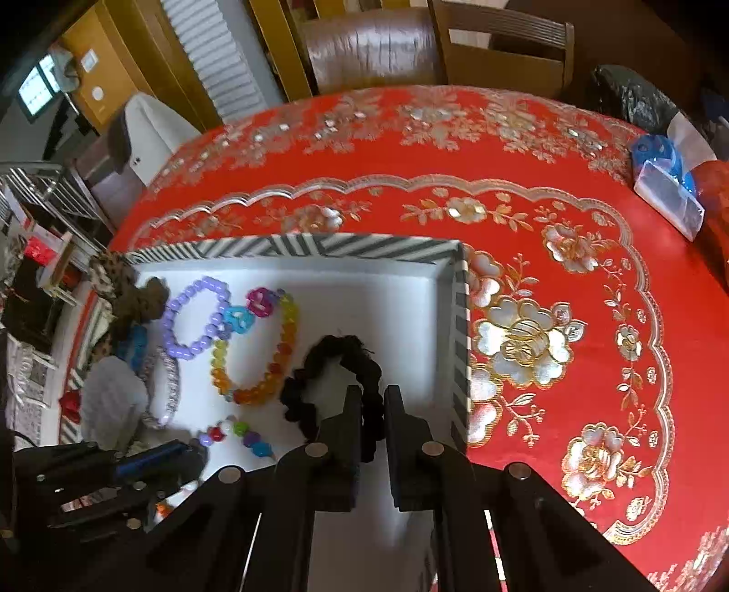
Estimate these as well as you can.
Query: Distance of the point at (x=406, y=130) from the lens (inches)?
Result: It's about 9.7 in away.
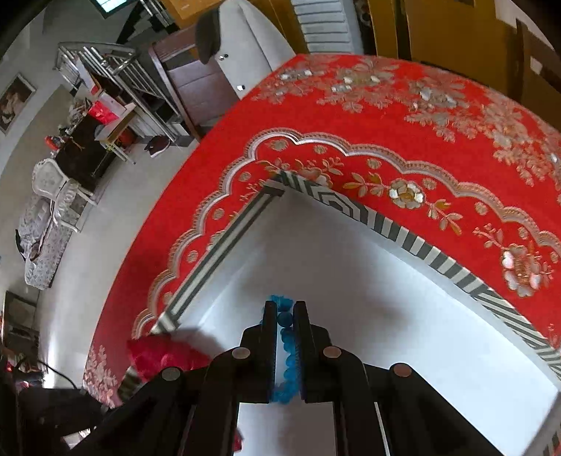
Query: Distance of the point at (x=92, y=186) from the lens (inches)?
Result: It's about 86.2 in away.
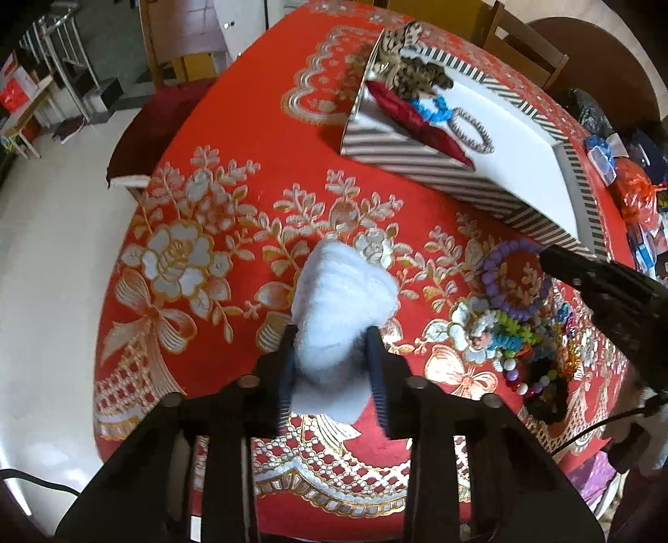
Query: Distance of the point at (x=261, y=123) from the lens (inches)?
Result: It's about 6.9 in away.
